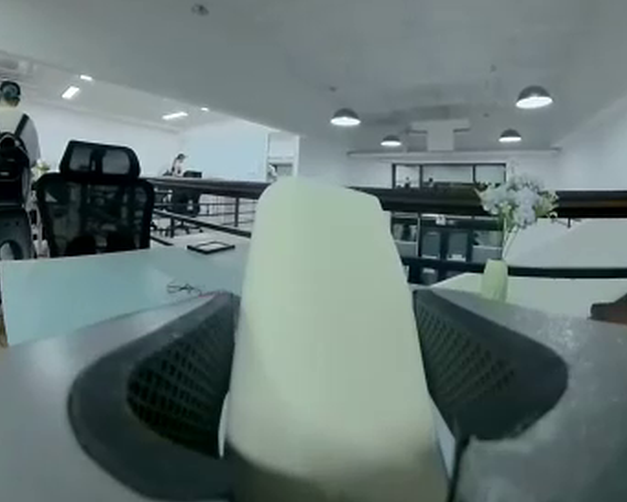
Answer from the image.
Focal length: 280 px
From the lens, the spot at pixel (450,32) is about 292 centimeters away.
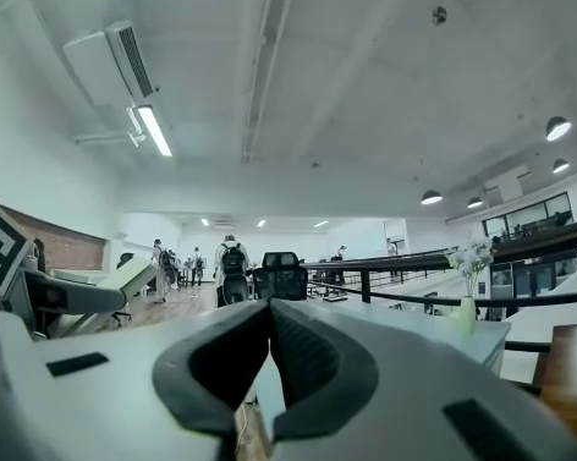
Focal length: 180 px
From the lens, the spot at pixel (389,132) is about 333 centimeters away.
